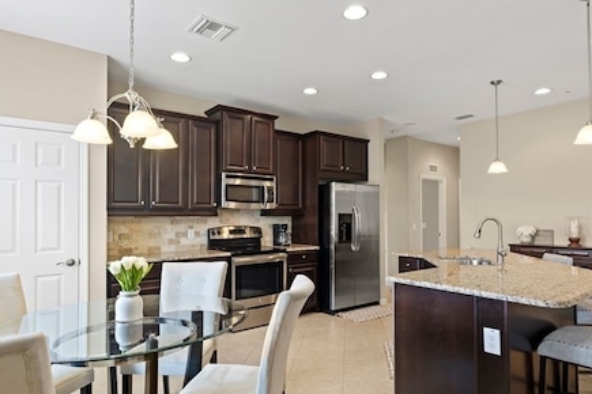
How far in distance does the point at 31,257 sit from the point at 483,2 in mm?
3893

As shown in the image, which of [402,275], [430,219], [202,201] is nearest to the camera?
[402,275]

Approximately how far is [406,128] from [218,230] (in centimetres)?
358

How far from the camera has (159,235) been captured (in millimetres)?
4456

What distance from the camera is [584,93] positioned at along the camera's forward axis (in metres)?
4.52

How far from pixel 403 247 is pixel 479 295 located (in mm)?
5490

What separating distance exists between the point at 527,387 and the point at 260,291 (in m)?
3.09

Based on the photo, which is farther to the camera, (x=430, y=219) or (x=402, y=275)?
(x=430, y=219)

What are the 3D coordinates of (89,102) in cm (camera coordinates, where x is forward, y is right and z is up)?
(340, -179, 80)

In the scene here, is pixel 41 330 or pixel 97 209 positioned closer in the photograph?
pixel 41 330

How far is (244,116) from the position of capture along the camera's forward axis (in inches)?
186

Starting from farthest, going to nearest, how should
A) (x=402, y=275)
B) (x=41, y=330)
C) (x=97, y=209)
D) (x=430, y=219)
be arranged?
1. (x=430, y=219)
2. (x=97, y=209)
3. (x=402, y=275)
4. (x=41, y=330)

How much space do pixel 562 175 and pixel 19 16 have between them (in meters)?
6.03

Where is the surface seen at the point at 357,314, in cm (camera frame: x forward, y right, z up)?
(486, 83, -160)

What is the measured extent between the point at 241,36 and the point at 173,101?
1785mm

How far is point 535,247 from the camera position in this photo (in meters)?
4.67

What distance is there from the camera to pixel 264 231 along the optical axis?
534 cm

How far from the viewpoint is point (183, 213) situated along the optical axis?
169 inches

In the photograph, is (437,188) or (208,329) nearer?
(208,329)

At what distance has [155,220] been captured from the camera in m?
4.44

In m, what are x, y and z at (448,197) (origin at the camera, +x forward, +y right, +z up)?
(8.09, 3.37, -0.04)

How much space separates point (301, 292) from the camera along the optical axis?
5.52 feet

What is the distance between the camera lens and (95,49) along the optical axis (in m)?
3.39
